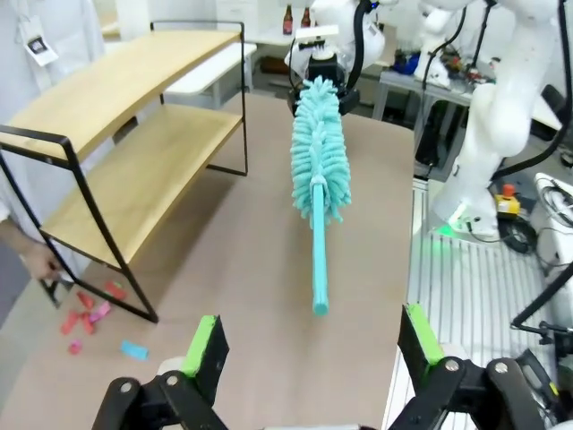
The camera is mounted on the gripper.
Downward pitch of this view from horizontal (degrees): 47°
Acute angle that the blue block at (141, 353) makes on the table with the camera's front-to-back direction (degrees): 80°
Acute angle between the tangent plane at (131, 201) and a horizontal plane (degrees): 1°
